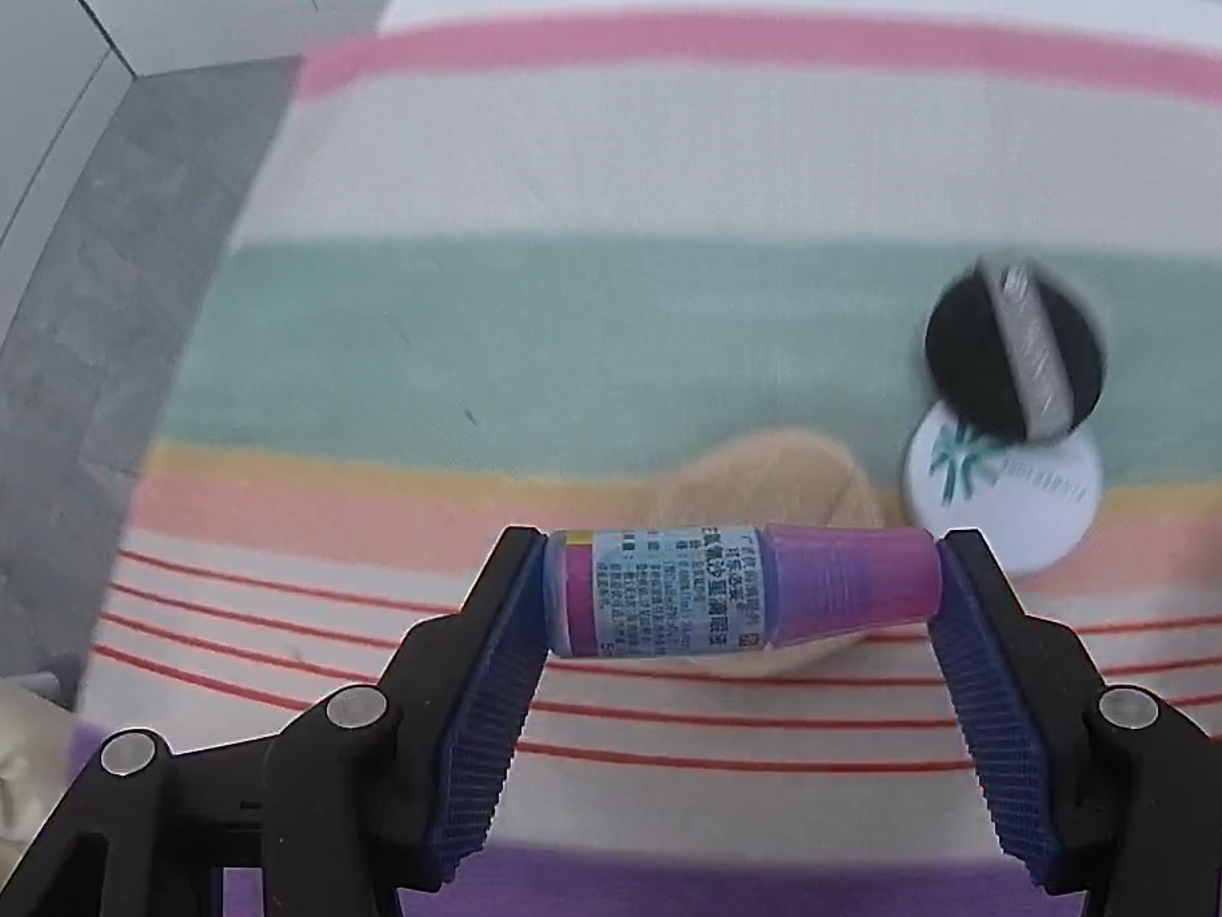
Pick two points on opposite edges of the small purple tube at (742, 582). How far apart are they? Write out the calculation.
Actual size ≈ 1.7 cm
Endpoints: (740, 527), (745, 649)
Size in the image = √((745 − 740)² + (649 − 527)²) = 122 px
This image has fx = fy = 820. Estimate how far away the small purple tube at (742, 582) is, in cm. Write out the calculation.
Distance from the camera = focal length × actual size ÷ size in the image = 820 × 1.7 ÷ 122 = 11.4 cm
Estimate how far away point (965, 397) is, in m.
0.216
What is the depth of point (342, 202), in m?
0.285
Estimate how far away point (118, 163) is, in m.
0.915
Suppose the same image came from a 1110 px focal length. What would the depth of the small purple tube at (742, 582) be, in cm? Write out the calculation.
Distance from the camera = focal length × actual size ÷ size in the image = 1110 × 1.7 ÷ 122 = 15.5 cm
